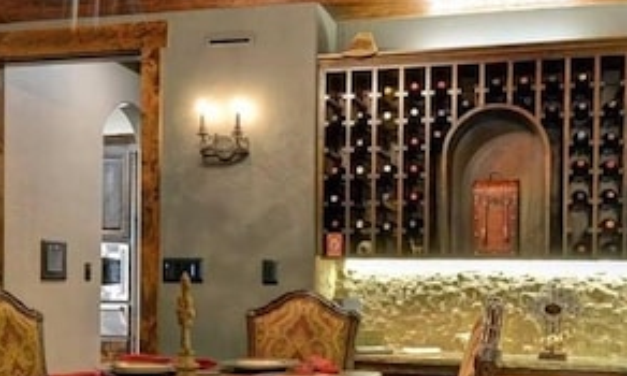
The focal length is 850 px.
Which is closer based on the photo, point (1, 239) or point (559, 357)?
point (559, 357)

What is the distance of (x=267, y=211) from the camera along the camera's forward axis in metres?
4.39

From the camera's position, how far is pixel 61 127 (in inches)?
222

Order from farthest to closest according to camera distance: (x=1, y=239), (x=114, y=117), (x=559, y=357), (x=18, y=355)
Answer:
(x=114, y=117), (x=1, y=239), (x=559, y=357), (x=18, y=355)

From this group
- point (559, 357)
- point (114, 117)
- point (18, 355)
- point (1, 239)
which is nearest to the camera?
point (18, 355)

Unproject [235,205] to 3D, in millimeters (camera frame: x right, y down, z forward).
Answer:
(-409, 90, 4422)

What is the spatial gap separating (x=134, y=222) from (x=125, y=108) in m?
1.91

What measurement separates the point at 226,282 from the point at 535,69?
1877 millimetres

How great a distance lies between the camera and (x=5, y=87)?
16.2 feet

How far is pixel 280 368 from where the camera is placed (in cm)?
306

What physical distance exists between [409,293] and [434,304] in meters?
0.15

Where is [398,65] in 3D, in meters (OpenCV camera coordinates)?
(0.43, -0.62, 4.38)

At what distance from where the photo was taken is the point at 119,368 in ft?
9.67

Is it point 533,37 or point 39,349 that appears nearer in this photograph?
point 39,349

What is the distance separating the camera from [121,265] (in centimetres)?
869

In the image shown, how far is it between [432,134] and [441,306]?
0.91 meters

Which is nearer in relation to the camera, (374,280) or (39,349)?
(39,349)

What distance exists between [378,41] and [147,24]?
1.28 meters

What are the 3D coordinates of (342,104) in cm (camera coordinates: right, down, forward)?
(15, -44, 446)

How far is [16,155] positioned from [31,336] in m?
2.01

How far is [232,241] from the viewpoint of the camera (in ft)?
14.5

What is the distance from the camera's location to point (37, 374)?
3277 millimetres

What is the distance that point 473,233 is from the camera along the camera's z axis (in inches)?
173
